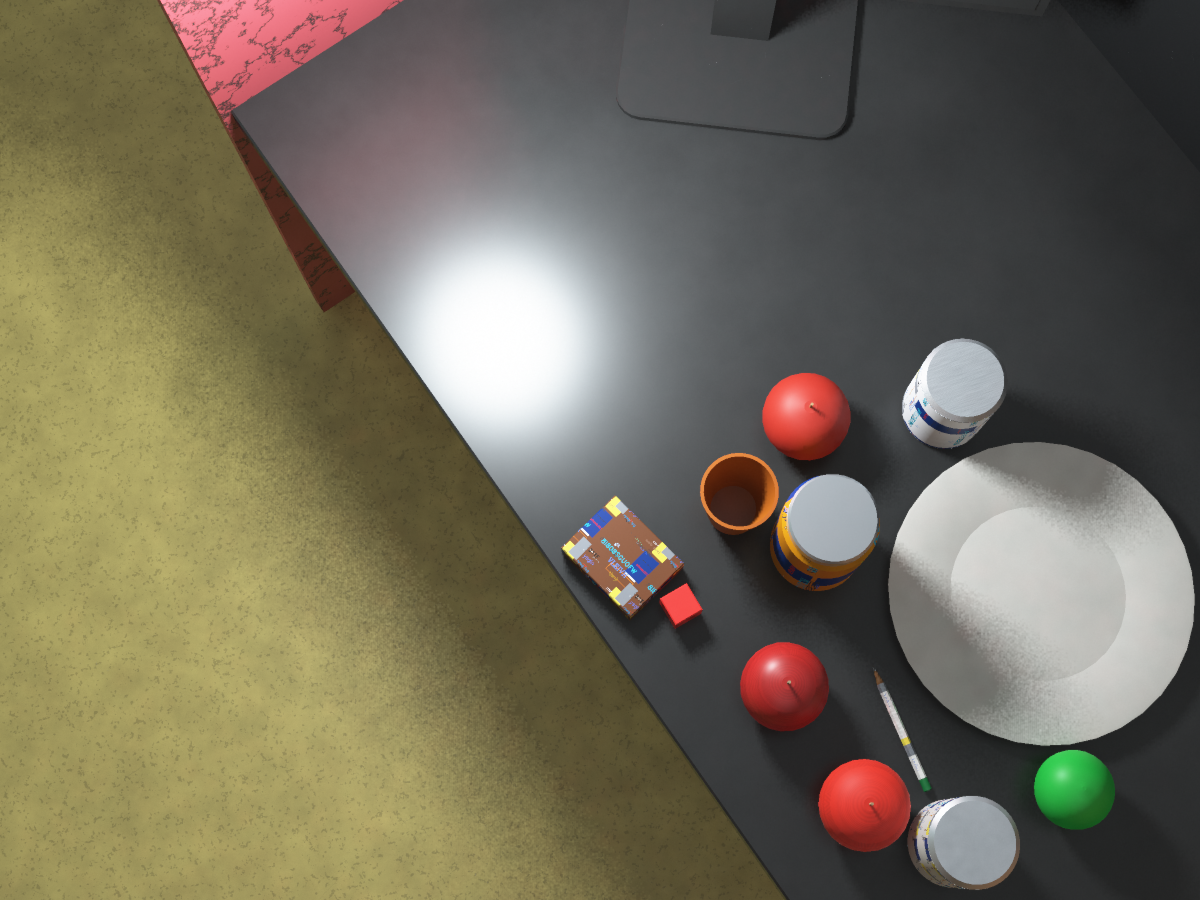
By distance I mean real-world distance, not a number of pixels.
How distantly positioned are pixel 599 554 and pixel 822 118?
466mm

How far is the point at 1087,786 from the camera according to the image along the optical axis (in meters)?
1.50

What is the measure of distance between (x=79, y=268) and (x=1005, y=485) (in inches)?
50.88

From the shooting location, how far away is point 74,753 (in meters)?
2.20

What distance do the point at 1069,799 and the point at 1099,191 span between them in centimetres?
56.9

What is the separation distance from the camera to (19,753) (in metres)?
2.20

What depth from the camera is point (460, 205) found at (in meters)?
1.68

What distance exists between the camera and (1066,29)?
1.72 metres

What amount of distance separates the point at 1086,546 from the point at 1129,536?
0.126 feet

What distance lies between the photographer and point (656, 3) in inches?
67.49

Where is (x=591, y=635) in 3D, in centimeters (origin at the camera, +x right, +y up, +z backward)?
(-1.1, -23.0, -222.6)

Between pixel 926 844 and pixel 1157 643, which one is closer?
pixel 926 844

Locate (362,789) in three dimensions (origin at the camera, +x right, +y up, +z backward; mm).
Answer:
(-289, -413, -2187)

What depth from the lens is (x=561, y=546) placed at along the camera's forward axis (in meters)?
1.61

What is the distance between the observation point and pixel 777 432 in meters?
1.58

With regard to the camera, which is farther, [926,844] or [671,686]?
[671,686]

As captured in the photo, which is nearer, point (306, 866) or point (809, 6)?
point (809, 6)
